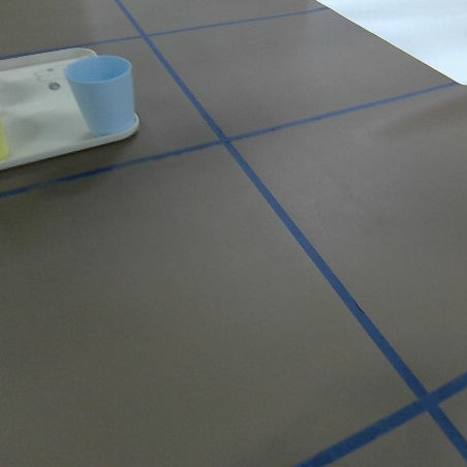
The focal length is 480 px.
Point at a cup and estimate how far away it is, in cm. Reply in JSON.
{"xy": [106, 90], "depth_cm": 56.5}
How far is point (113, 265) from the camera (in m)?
0.450
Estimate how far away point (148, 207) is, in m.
0.516
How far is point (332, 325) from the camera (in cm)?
40.3
